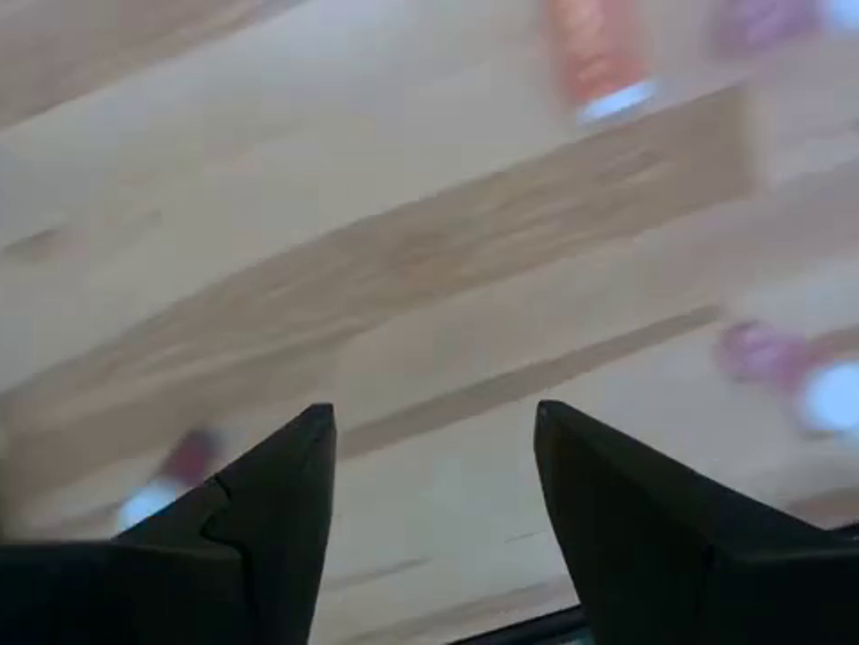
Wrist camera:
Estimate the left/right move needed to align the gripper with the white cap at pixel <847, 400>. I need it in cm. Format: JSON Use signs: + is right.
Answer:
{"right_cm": 22}
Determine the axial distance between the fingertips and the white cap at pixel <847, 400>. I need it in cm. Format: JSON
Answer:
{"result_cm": 15}
